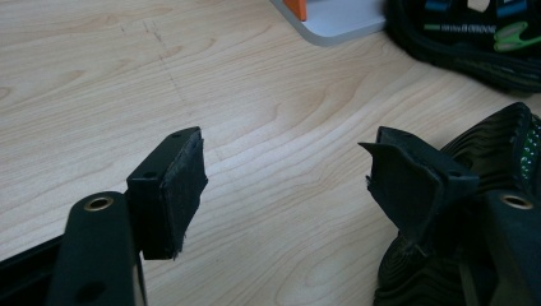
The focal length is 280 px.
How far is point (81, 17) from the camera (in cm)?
25.8
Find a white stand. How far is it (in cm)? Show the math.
Position in the image: (338, 19)
Edges: (290, 23), (383, 23)
Apparent size = 383 − 290 = 93 px
Physical size ≈ 10.6 cm
Distance = focal length × physical size / apparent size = 280 × 10.6 / 93 = 31.9 cm
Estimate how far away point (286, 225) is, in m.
0.187
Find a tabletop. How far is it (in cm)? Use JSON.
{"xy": [158, 82], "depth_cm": 23.3}
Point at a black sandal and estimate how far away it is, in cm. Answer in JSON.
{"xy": [504, 139], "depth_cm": 15.8}
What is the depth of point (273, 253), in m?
0.176
